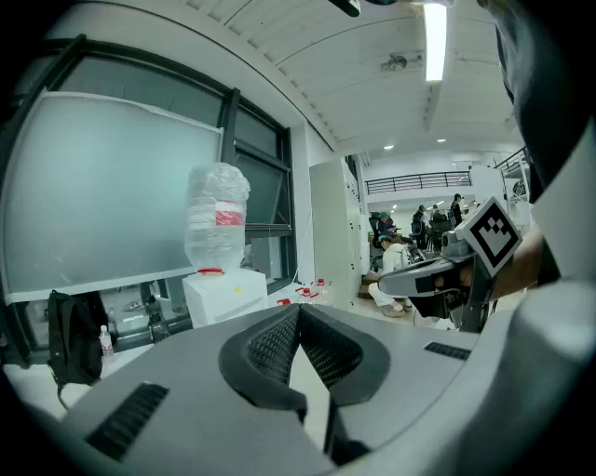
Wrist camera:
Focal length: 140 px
depth check: the surface at (x=374, y=253) beyond the surface at (x=210, y=317)?
(A) Yes
(B) No
A
Could you estimate how much farther the surface at (x=266, y=146) is from the camera than the surface at (x=201, y=244)?
(A) 0.7 m
(B) 1.2 m
B
Distance of the surface at (x=400, y=204) from the lens?
(A) 2.9 m
(B) 6.2 m
B
Which sits closer to the camera, the surface at (x=204, y=243) or the surface at (x=308, y=293), in this frame?
(A) the surface at (x=204, y=243)
(B) the surface at (x=308, y=293)
A
